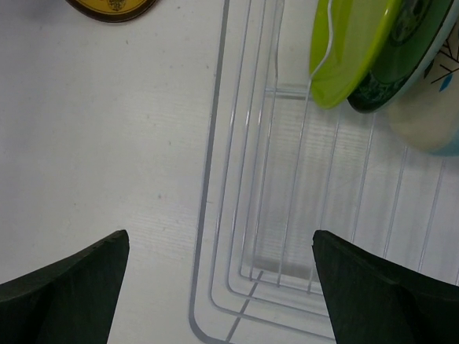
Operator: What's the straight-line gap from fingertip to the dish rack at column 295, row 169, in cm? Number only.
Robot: 18.5
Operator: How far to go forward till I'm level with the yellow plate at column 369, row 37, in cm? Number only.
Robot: 10.0
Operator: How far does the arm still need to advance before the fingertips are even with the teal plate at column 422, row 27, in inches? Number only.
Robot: 4.8
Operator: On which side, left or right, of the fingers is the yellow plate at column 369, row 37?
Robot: right
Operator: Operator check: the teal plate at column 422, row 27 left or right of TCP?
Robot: right
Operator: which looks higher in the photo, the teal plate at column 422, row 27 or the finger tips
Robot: the teal plate at column 422, row 27
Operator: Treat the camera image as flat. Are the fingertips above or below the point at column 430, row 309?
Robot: above
